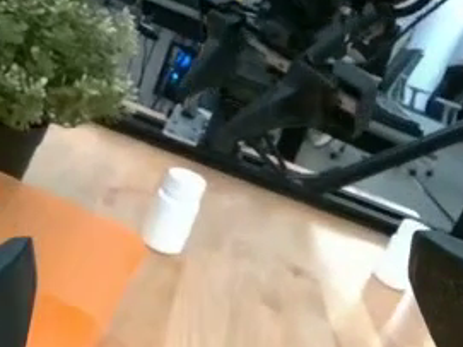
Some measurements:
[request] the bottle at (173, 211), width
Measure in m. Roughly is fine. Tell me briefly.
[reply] About 0.04m.
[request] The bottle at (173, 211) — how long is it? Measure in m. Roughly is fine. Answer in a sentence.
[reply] It comes to about 0.08m.
